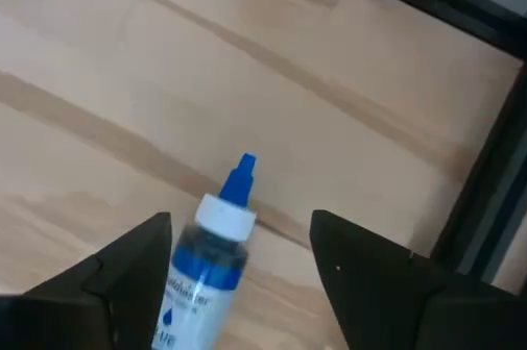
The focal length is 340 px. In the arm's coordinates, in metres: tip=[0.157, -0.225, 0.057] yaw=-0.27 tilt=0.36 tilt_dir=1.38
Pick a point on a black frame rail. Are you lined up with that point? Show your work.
Black frame rail: pixel (489, 195)
Going straight down, the gripper lands at: (240, 207)
Gap right in the picture ~ 0.130 m
Gap up in the picture ~ 0.004 m
Picture right, in the arm's axes = (cos(yaw), sin(yaw)) = (cos(-0.27), sin(-0.27)) = (0.964, -0.267)
Picture up, in the arm's axes = (-sin(yaw), cos(yaw)) = (0.267, 0.964)
Move = gap right * picture right + gap up * picture up = 0.130 * (0.964, -0.267) + 0.004 * (0.267, 0.964) = (0.126, -0.031) m
Goal = tip + move = (0.157, -0.225) + (0.126, -0.031) = (0.283, -0.256) m
Distance to move = sqrt(0.126**2 + (-0.031)**2) = 0.130 m
Lined up (within 0.02 m)? 0.130 >= 0.02, so no
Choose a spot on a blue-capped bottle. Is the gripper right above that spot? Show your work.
Blue-capped bottle: pixel (204, 256)
Going straight down, the gripper lands at: (240, 207)
Gap right in the picture ~ -0.017 m
Gap up in the picture ~ -0.021 m
Picture right, in the arm's axes = (cos(yaw), sin(yaw)) = (cos(-0.27), sin(-0.27)) = (0.964, -0.267)
Picture up, in the arm's axes = (-sin(yaw), cos(yaw)) = (0.267, 0.964)
Move = gap right * picture right + gap up * picture up = -0.017 * (0.964, -0.267) + (-0.021) * (0.267, 0.964) = (-0.022, -0.016) m
Goal = tip + move = (0.157, -0.225) + (-0.022, -0.016) = (0.135, -0.241) m
Distance to move = sqrt((-0.022)**2 + (-0.016)**2) = 0.027 m
Lined up (within 0.02 m)? 0.027 >= 0.02, so no
